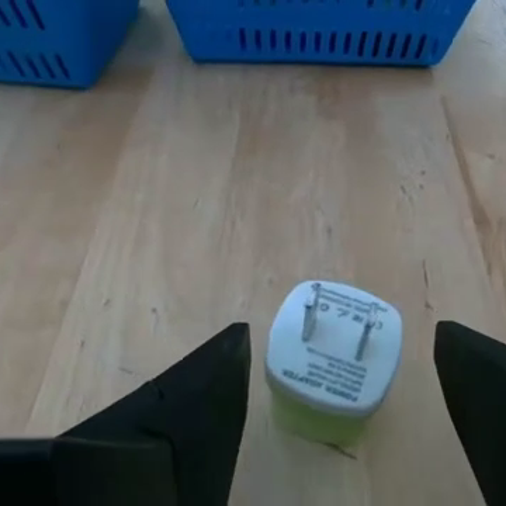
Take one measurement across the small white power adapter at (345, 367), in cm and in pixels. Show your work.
True size: about 2.8 cm
Endpoints: (269, 342), (391, 382)
Apparent size = sqrt((391 - 269)^2 + (382 - 342)^2) = 128 px
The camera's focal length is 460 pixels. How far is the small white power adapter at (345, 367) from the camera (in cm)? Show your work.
Depth = focal length * true size / apparent size = 460 * 2.8 / 128 = 10.1 cm
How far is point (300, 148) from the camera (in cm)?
19.1
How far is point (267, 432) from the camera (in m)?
0.12
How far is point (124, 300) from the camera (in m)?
0.15
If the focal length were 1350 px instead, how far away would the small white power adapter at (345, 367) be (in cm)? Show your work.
Depth = focal length * true size / apparent size = 1350 * 2.8 / 128 = 29.5 cm
